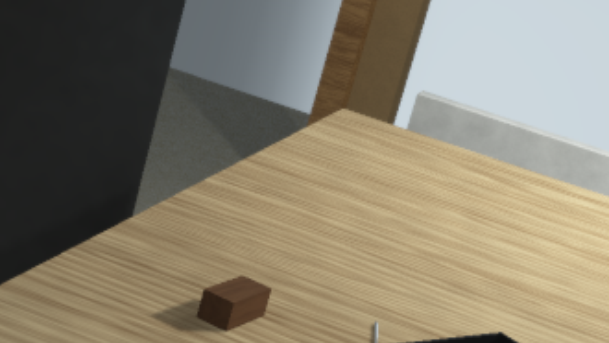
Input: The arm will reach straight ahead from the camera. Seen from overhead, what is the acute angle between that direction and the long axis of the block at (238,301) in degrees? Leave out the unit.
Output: 25
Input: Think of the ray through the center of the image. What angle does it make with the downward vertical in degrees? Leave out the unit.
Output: 75
